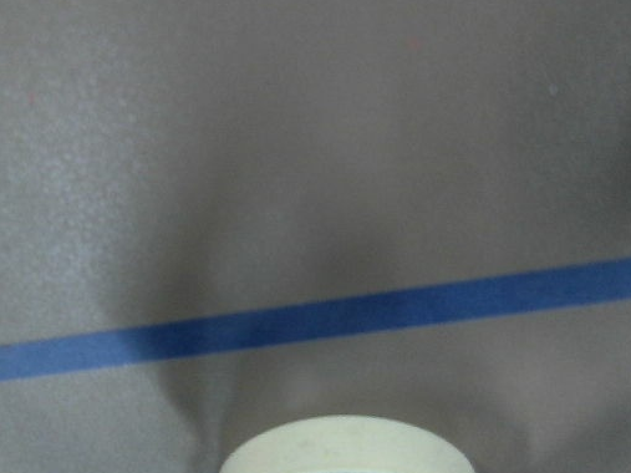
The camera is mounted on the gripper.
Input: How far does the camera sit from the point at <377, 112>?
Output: 8.7 cm
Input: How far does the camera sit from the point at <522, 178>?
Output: 9.1 cm
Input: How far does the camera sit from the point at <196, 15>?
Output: 8.1 cm
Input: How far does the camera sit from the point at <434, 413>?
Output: 12.2 cm
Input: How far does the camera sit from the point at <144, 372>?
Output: 12.2 cm
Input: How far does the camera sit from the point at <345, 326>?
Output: 11.1 cm
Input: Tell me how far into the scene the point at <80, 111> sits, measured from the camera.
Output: 9.1 cm
